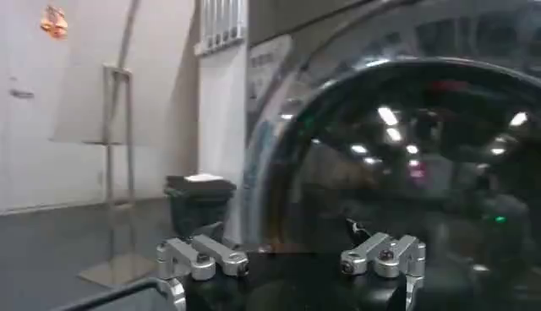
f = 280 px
Input: Range to pixel [172, 32]? (Unit: meters) Reply in plain English.
Output: 1.48 metres, roughly.
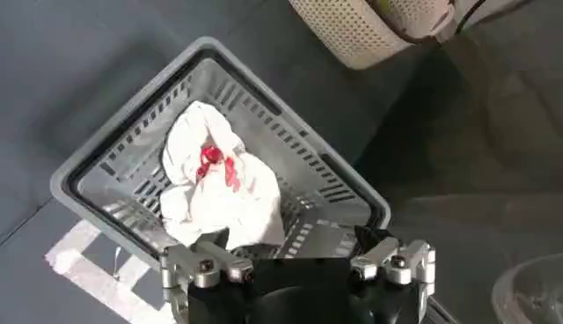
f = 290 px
Input: Range to the grey basket at [132, 114]? (Unit: meters) Reply in plain English.
Output: 0.41 metres, roughly.
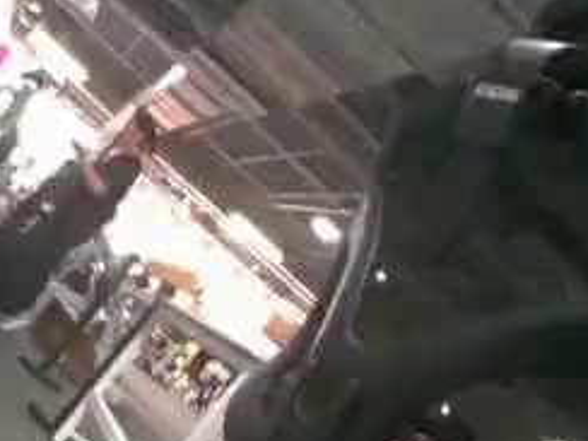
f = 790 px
Input: Range to pixel [374, 357]? (Unit: meters) Reply in plain English.
Output: 0.83 metres, roughly.
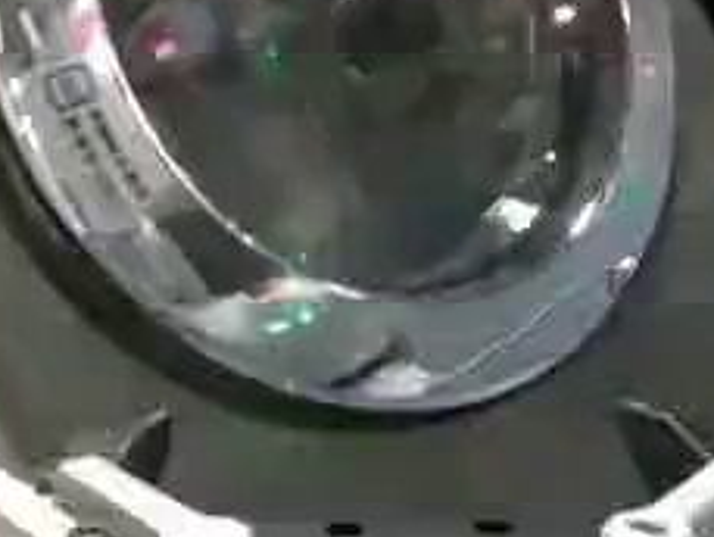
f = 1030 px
Input: Range to the whole door at [325, 10]? (Unit: meters) Reply in plain English.
Output: 0.73 metres, roughly.
